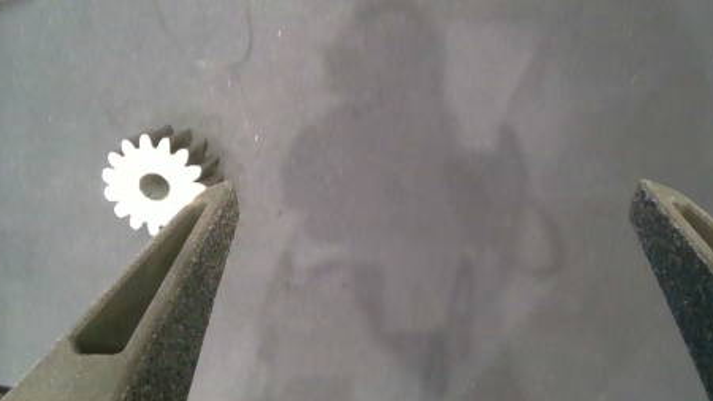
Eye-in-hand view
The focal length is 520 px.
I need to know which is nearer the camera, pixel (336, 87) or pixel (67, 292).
Pixel (336, 87)

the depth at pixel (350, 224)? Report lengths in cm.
~29.2 centimetres

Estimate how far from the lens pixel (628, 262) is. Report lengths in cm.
~29.1 centimetres

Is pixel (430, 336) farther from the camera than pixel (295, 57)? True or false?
True

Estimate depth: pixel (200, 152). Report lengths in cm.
~27.7 centimetres

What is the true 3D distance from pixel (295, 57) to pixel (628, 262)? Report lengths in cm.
~22.0 centimetres

